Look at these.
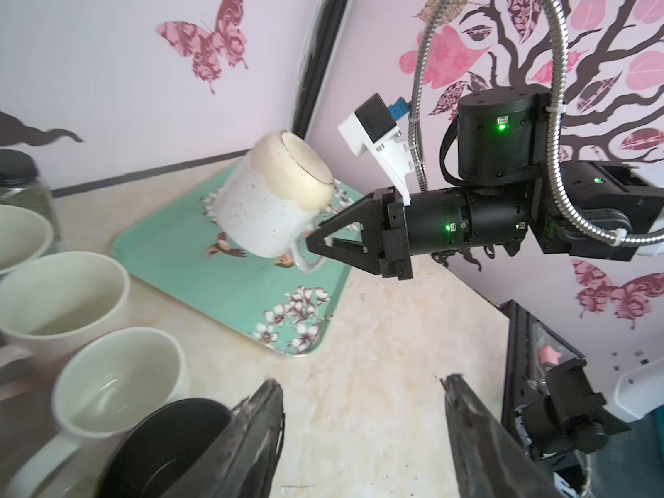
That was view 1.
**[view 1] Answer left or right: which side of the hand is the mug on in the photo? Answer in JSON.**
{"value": "left"}

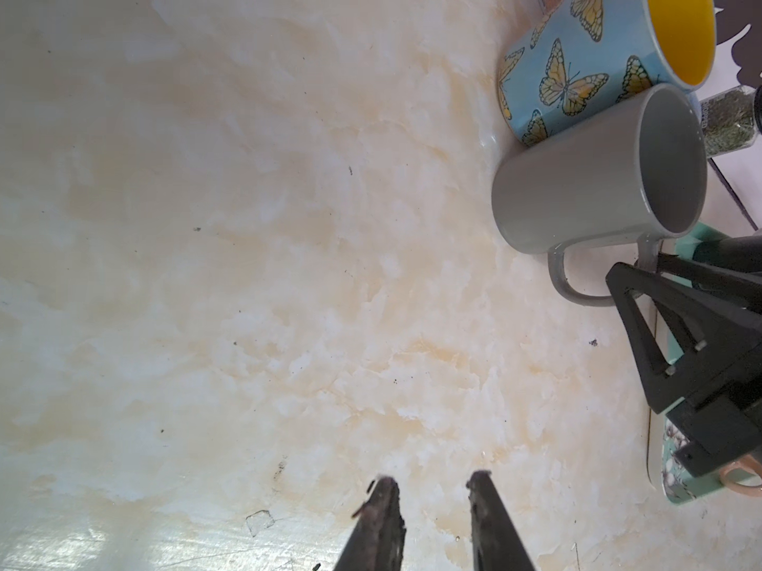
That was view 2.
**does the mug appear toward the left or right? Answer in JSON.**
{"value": "right"}

